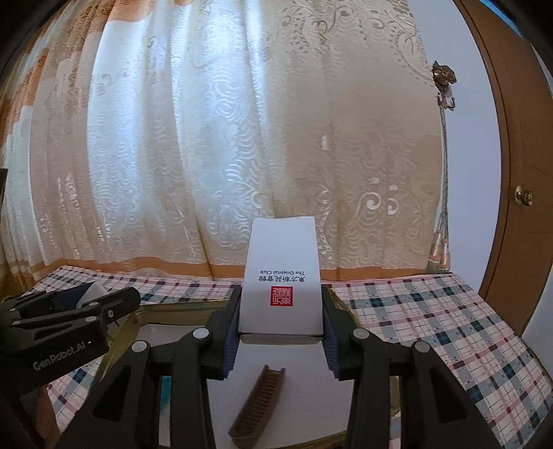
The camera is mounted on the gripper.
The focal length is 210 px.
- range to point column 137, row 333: 23.1cm
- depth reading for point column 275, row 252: 11.9cm
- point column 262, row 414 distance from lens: 14.0cm
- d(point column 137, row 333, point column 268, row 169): 32.5cm
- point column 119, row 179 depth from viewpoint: 36.7cm
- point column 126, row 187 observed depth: 38.2cm
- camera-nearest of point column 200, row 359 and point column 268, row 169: Point column 200, row 359
